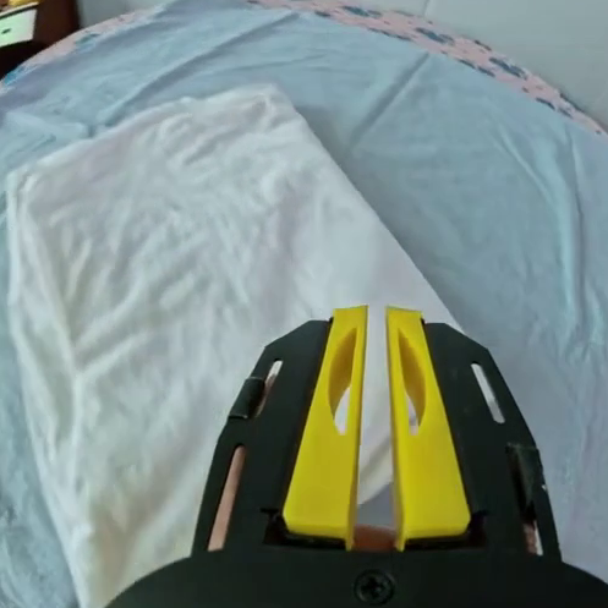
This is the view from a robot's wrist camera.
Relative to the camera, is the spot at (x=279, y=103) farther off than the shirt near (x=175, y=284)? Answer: yes
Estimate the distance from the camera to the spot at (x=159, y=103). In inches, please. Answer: around 19.2 inches
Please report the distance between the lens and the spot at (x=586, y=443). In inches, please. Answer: around 10.1 inches
